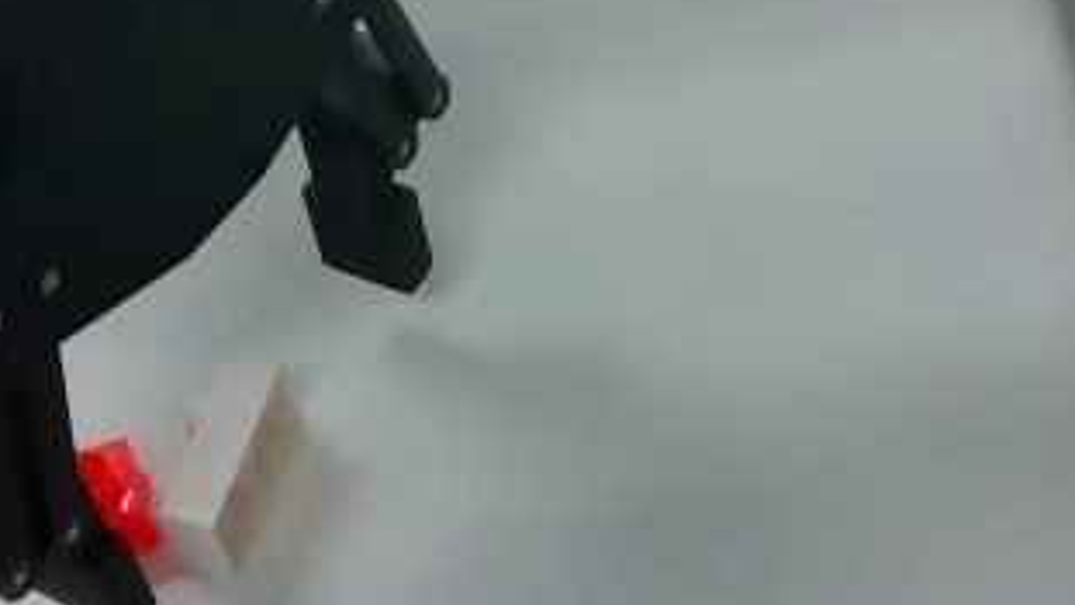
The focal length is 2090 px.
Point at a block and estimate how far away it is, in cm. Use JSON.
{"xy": [129, 496], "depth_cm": 32.8}
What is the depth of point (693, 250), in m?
0.353
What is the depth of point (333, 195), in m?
0.329
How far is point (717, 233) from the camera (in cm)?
35.4
